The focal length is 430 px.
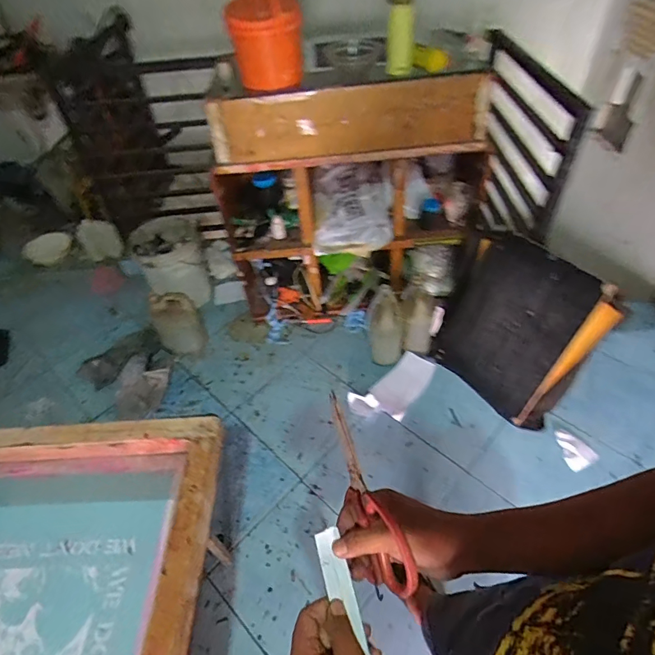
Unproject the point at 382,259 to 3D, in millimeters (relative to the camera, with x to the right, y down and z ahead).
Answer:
(242, -299, 1883)

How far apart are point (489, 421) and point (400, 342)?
0.428 m

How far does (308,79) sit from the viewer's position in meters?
1.421

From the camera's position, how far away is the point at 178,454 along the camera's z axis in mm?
739

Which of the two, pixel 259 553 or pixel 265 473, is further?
pixel 265 473

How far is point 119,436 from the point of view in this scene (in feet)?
2.333

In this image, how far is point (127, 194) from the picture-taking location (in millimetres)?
2173

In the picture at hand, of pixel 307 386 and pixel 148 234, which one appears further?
pixel 148 234

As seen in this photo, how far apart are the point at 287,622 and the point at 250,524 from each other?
295 millimetres

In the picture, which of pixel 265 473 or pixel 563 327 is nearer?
pixel 563 327

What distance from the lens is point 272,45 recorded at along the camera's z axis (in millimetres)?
1206

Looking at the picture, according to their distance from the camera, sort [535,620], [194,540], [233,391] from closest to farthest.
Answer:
[535,620] → [194,540] → [233,391]

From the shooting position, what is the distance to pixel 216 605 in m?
1.219

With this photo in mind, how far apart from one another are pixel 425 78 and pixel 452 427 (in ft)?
3.680

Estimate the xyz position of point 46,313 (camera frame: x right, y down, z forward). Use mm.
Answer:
(-1415, -72, 2142)

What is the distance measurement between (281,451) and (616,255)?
162.9 centimetres

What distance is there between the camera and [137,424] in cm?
73.0

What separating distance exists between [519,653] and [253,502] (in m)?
1.234

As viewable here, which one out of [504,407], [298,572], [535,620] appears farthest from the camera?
[504,407]

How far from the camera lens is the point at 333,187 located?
5.538 ft

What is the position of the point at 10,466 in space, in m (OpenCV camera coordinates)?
(-0.553, 0.244, 0.744)

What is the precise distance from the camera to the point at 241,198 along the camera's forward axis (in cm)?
171.4

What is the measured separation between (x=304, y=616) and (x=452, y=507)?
44.30 inches
